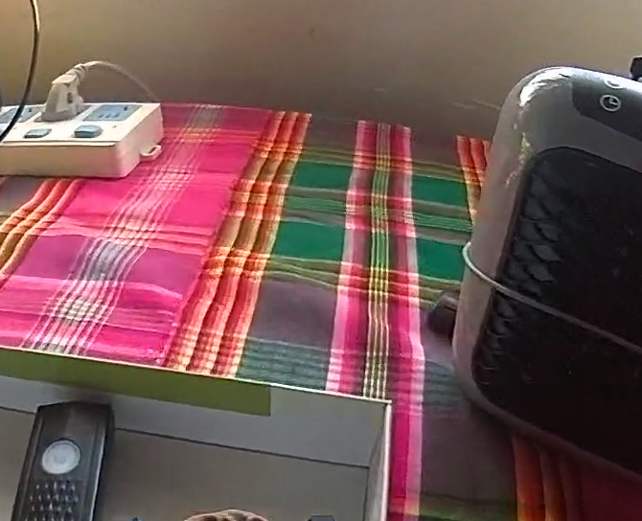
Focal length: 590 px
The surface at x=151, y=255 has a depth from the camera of 11.5 in.
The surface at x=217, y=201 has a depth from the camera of 13.5 in.
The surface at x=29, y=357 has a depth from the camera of 7.2 in.
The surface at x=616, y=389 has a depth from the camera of 6.9 in.
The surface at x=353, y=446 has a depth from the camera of 7.4 in.
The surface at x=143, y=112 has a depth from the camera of 15.4 in.
